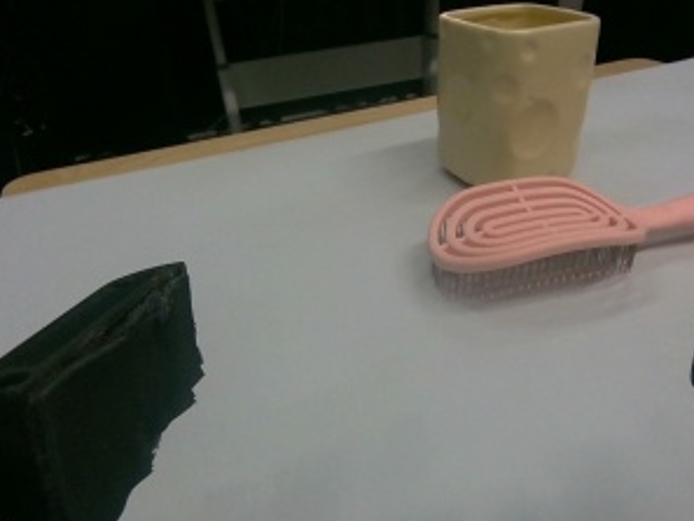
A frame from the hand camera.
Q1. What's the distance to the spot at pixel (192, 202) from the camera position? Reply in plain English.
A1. The picture puts the spot at pixel (192, 202) at a depth of 382 mm.

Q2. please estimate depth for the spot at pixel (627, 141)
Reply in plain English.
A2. The distance between the lens and the spot at pixel (627, 141) is 414 mm.

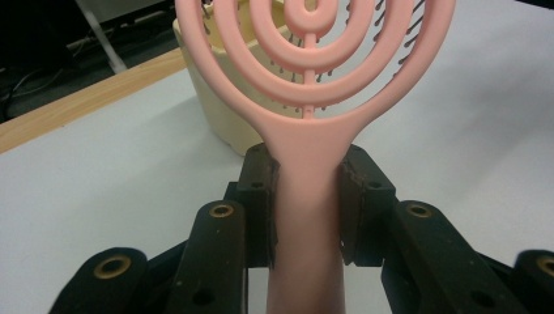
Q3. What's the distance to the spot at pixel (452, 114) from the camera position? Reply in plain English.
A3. The picture puts the spot at pixel (452, 114) at a depth of 281 mm.

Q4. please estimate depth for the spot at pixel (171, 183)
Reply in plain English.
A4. The distance between the lens and the spot at pixel (171, 183) is 255 mm.

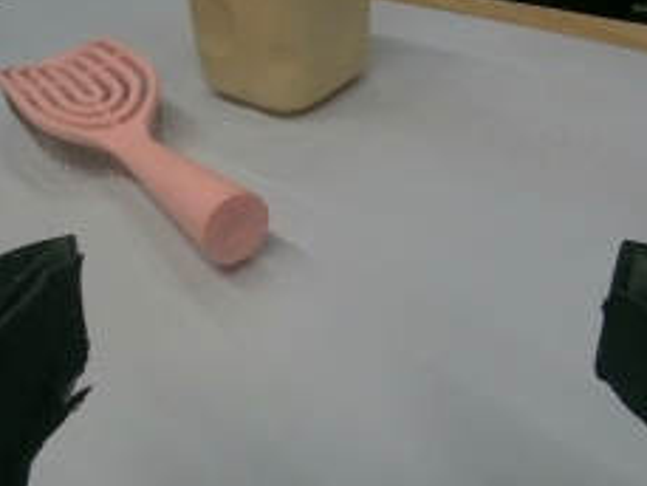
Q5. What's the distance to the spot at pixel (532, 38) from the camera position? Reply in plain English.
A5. The picture puts the spot at pixel (532, 38) at a depth of 416 mm.

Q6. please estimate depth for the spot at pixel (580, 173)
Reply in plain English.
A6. The distance between the lens and the spot at pixel (580, 173) is 294 mm.

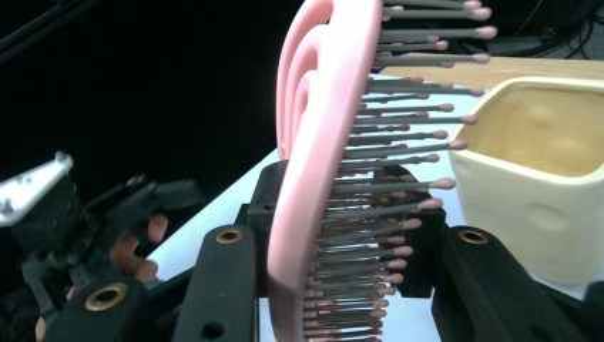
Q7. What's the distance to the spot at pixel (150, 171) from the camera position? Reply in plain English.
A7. The picture puts the spot at pixel (150, 171) at a depth of 1073 mm.

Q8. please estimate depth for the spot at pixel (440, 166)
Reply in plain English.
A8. The distance between the lens and the spot at pixel (440, 166) is 331 mm.

